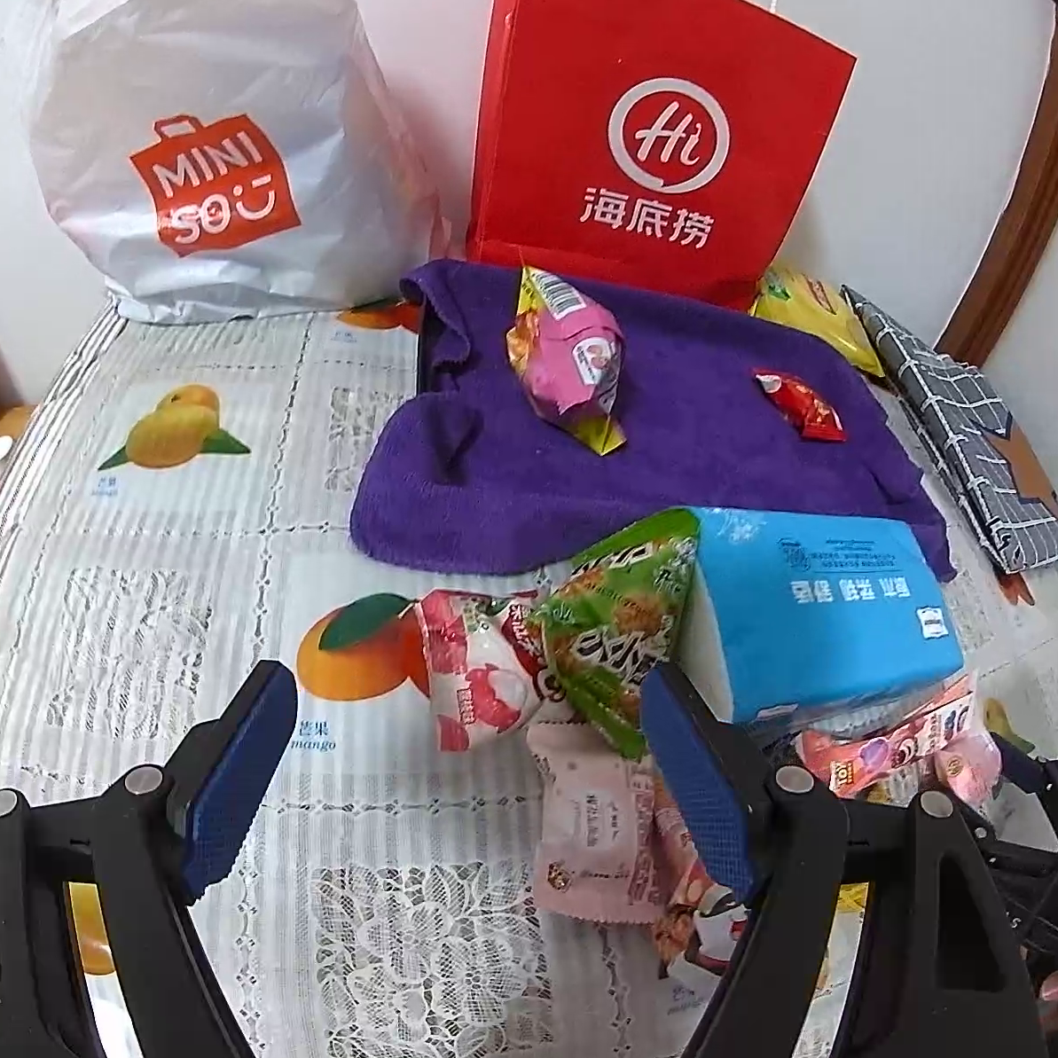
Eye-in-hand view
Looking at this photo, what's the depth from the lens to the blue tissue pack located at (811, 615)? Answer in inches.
6.7 in
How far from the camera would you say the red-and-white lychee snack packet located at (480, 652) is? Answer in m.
0.185 m
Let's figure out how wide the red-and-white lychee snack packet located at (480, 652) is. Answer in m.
0.039 m
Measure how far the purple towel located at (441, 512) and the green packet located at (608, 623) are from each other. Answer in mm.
79 mm
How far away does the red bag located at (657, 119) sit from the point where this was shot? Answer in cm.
25.6 cm
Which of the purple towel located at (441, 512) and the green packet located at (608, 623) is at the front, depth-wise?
the green packet
